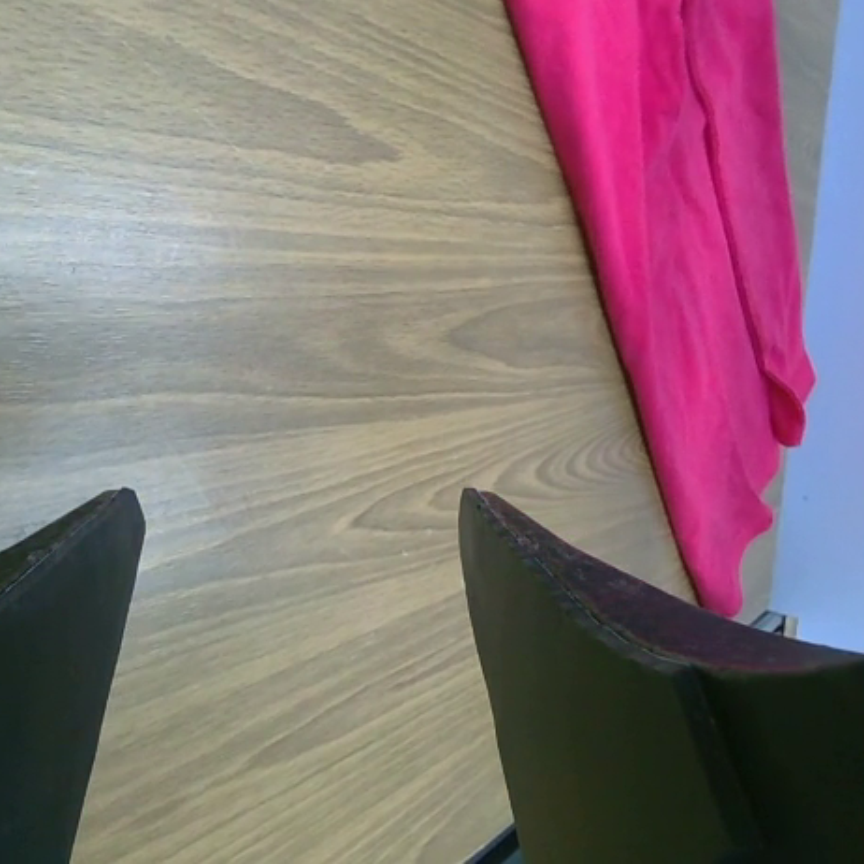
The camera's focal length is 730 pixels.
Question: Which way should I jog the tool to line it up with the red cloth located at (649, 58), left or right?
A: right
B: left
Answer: A

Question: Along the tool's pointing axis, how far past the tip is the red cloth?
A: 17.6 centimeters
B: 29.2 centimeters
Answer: B

